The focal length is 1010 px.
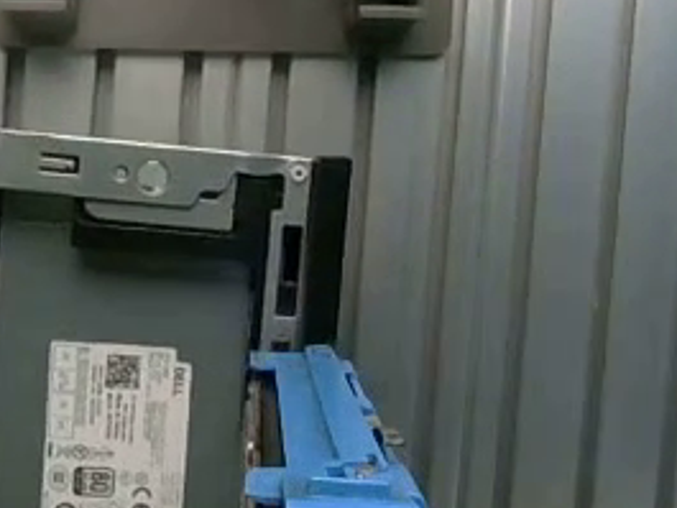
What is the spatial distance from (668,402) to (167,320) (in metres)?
0.28

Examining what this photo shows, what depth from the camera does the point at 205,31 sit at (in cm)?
44.3

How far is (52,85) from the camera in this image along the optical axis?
0.44 meters

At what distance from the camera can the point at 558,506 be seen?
1.586 feet

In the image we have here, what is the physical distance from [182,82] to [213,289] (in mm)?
176

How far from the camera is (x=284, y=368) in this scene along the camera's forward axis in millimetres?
209

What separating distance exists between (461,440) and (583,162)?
0.14 m

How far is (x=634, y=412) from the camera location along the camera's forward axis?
1.592ft

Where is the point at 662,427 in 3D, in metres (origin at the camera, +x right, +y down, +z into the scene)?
(0.151, 0.081, 0.488)

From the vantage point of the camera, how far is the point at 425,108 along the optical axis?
46.3 cm

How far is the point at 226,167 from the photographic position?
285 mm

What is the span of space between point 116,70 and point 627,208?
0.796 feet

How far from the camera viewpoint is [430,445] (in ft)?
1.55

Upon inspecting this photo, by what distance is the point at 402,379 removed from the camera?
47.0 cm

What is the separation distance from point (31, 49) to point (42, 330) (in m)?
0.19

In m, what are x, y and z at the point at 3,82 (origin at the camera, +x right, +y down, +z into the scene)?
(-0.149, -0.076, 0.438)

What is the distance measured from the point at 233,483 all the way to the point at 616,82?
0.28m

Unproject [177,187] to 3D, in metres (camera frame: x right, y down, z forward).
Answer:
(-0.046, -0.019, 0.283)
